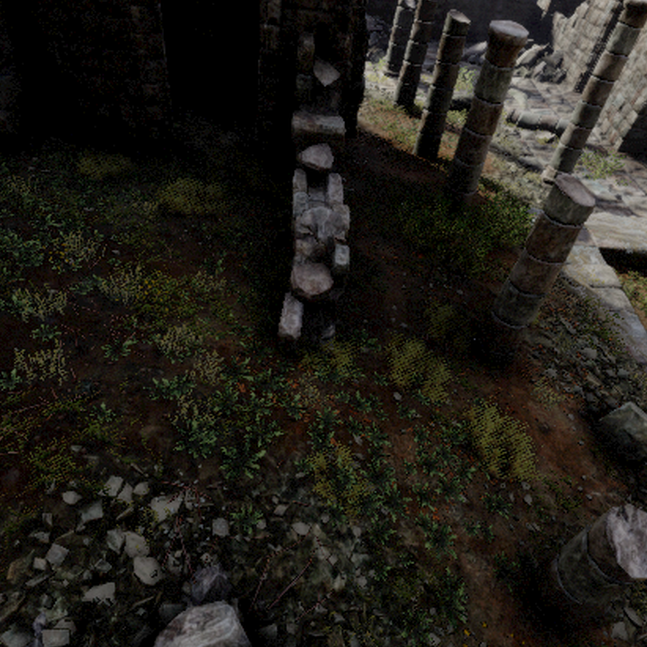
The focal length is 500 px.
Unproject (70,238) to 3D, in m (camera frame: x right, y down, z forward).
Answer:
(-3.04, -1.00, 6.13)

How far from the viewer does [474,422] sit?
5.87 meters

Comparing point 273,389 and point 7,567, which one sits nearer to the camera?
point 7,567

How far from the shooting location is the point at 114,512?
161 inches

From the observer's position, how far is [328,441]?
198 inches

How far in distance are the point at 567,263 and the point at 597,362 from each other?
9.45ft

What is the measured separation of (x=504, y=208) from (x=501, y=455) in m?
5.67

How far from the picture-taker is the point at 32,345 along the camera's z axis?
487cm

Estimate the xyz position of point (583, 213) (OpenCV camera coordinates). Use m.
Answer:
(2.83, -1.18, 5.57)

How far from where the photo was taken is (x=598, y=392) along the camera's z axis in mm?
7360

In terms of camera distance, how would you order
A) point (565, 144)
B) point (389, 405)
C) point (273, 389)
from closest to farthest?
1. point (273, 389)
2. point (389, 405)
3. point (565, 144)

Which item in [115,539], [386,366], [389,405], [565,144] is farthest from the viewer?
[565,144]

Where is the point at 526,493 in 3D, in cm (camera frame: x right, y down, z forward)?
(233, 197, 567)

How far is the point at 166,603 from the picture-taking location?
12.3 feet

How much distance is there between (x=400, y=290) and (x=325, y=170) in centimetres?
205

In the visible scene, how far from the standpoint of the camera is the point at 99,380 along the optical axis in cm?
478

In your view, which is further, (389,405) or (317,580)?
(389,405)

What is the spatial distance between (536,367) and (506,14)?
1992cm

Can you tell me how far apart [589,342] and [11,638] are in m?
8.35

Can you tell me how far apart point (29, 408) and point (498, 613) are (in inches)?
184

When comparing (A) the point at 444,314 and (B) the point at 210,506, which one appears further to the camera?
(A) the point at 444,314

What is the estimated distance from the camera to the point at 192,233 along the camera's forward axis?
6981mm

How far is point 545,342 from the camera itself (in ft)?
26.4
